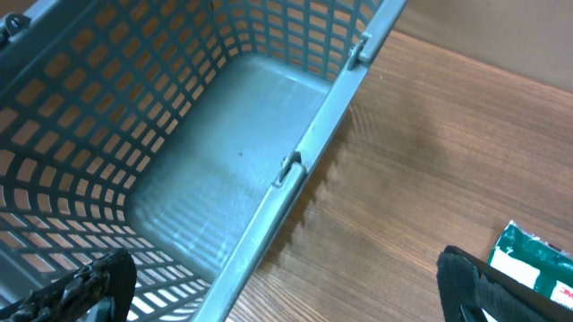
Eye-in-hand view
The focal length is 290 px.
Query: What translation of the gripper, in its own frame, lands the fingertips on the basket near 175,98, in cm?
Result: left: 17.4 centimetres; down: 3.8 centimetres; forward: 37.7 centimetres
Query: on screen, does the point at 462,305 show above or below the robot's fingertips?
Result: below
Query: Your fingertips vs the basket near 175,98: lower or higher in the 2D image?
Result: lower
